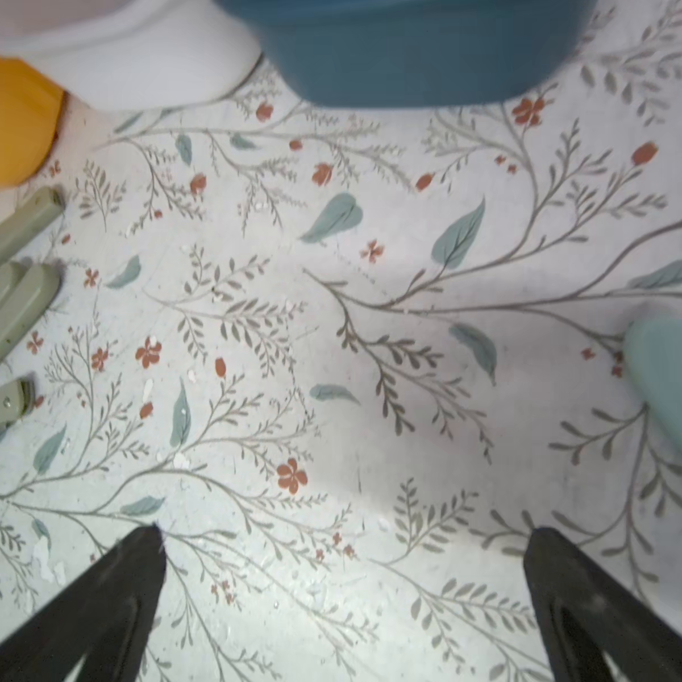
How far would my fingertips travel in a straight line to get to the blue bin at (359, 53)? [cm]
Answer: 15.7 cm
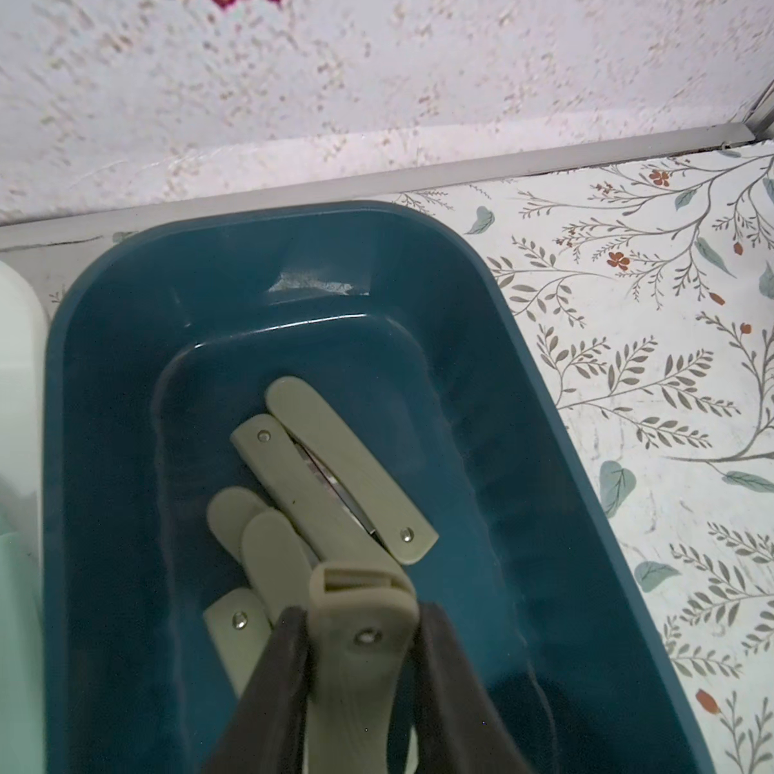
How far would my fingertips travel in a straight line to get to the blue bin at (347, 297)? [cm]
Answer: 15.3 cm
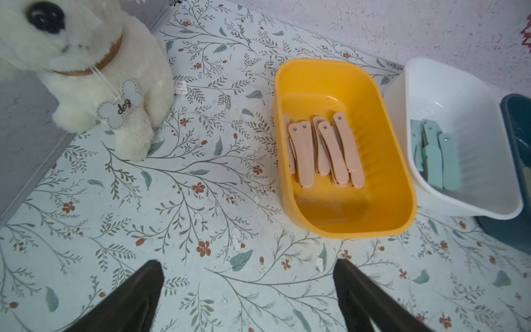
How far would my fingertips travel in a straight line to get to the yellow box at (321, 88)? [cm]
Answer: 31.2 cm
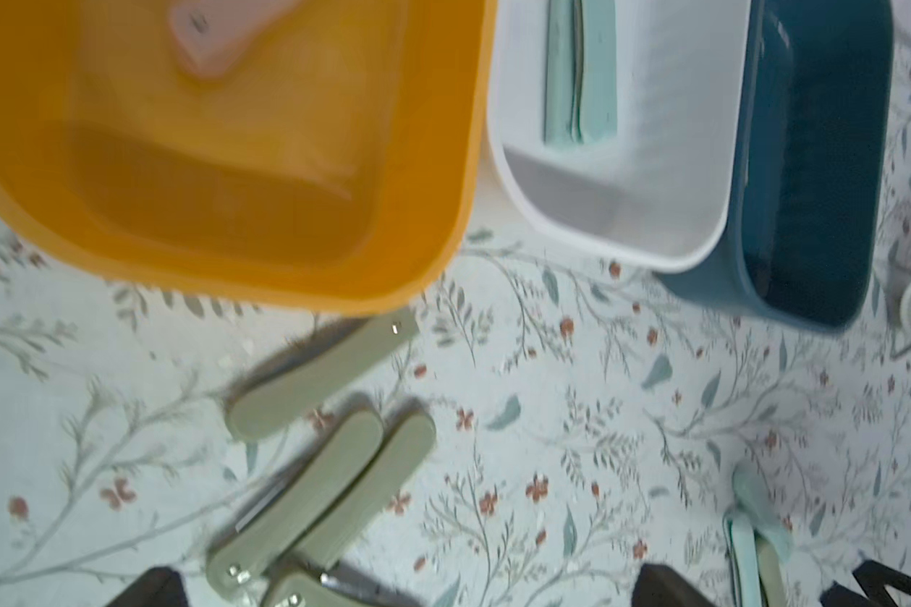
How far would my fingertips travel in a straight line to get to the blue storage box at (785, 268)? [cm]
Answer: 41.7 cm
